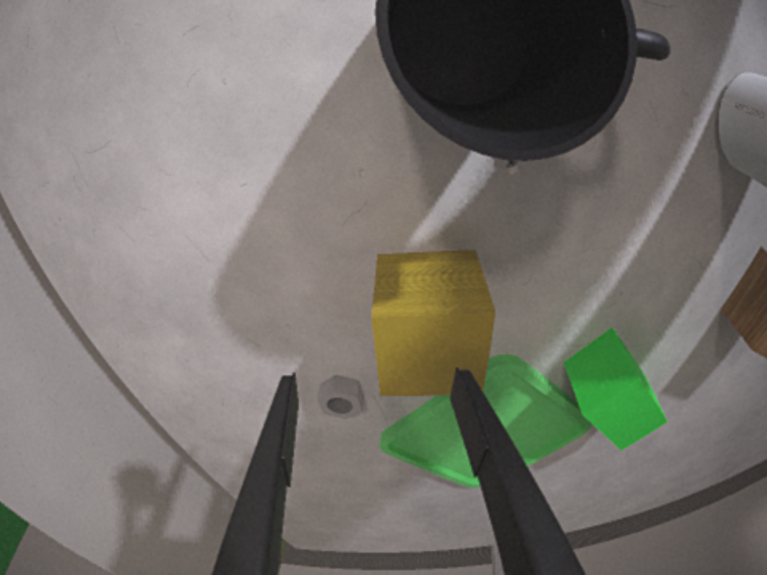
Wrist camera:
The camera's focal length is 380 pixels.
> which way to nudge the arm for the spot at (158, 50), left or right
left
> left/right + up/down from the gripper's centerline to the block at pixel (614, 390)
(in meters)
0.17 m to the right, 0.08 m down
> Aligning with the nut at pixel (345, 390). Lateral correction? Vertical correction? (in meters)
0.00 m to the left, 0.12 m down
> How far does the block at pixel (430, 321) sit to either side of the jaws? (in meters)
0.03 m to the right
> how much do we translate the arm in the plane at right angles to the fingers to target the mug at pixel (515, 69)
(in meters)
0.07 m to the right, 0.10 m up
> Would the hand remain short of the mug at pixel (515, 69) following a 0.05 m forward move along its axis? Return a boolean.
true
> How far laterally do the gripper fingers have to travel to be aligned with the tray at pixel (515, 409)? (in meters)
0.14 m to the right
